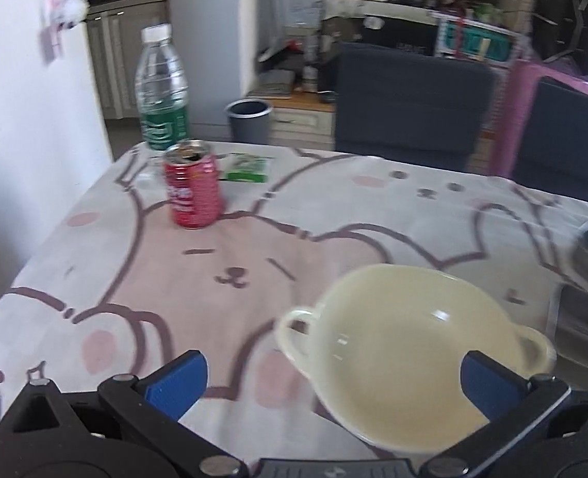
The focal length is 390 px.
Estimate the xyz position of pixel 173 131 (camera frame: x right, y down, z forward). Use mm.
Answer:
(-162, -143, 481)

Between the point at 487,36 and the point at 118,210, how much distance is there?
188.2 centimetres

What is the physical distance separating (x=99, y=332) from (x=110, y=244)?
135mm

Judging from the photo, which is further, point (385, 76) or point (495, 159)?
point (495, 159)

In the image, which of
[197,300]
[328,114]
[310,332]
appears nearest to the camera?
[310,332]

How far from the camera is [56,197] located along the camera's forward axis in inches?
37.47

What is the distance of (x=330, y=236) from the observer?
0.458m

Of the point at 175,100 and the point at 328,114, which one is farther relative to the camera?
the point at 328,114

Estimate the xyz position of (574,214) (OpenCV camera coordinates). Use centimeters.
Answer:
(45.2, -4.8, 50.7)

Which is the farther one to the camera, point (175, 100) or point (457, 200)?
point (457, 200)

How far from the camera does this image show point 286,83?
2211 millimetres

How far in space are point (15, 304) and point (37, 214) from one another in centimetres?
64.5

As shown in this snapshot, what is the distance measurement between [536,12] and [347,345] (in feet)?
6.371

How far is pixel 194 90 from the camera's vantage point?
2140 mm

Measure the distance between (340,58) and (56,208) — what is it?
864 millimetres

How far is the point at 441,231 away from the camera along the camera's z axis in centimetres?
46.9

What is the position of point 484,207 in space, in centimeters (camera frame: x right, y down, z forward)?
(27.3, -5.0, 50.9)

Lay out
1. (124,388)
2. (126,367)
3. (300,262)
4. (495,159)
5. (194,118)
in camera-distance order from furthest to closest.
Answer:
(194,118)
(495,159)
(300,262)
(126,367)
(124,388)

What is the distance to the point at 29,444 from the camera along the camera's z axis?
0.056 m

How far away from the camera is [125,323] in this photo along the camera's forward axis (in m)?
0.361

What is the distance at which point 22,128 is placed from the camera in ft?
2.528

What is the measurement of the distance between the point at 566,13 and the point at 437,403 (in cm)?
197.4

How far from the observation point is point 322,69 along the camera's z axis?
6.629ft
